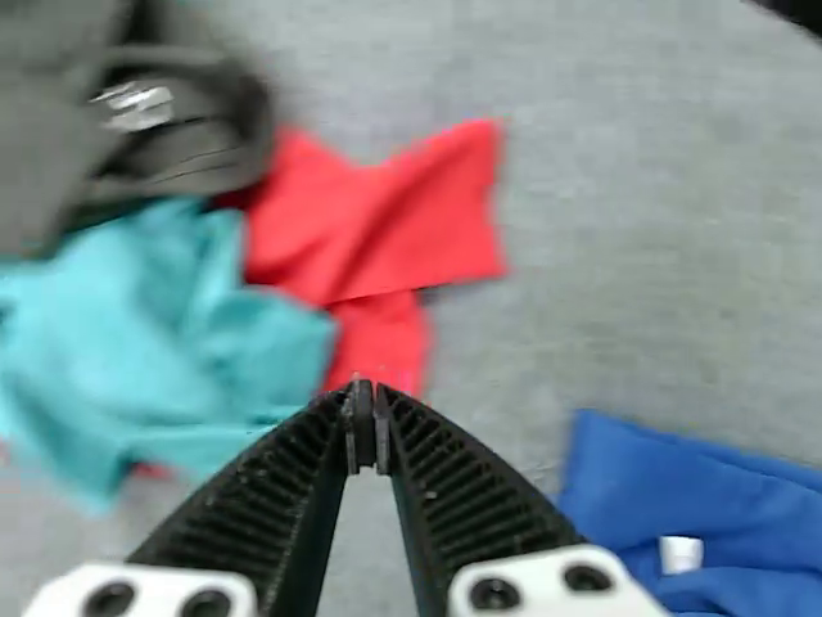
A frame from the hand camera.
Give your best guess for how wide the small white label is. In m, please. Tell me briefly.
The width across the small white label works out to 0.021 m.

